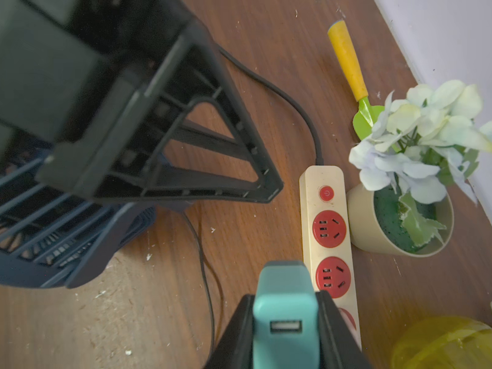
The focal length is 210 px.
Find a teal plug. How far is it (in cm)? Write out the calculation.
Location: (285, 303)
Opposite edges: (253, 315), (317, 315)
Apparent size = 317 - 253 = 64 px
True size: about 2.2 cm
Depth = focal length * true size / apparent size = 210 * 2.2 / 64 = 7.2 cm
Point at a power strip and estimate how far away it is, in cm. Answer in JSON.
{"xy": [324, 209], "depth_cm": 22.7}
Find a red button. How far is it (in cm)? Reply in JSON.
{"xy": [326, 191], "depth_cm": 23.2}
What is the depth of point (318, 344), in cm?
6.4
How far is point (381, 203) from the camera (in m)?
0.205
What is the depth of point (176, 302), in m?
0.214
